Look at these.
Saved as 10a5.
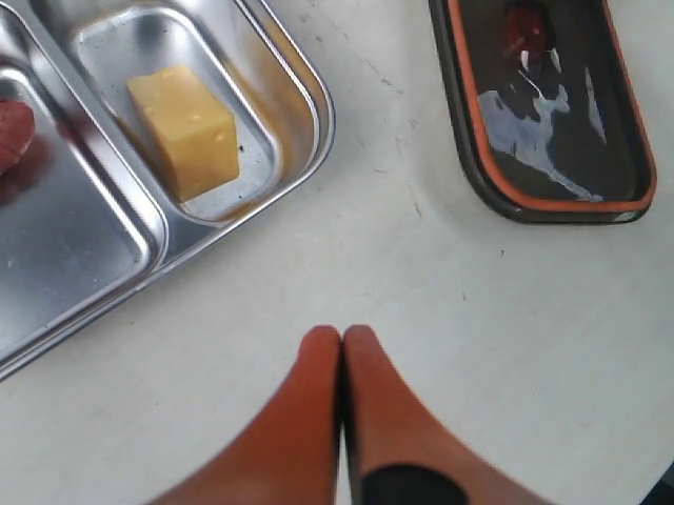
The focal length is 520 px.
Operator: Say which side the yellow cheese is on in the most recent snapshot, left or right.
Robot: Left
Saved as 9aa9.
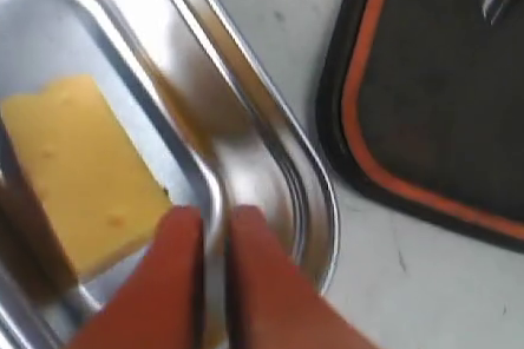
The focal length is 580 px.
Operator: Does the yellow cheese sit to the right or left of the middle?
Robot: Left
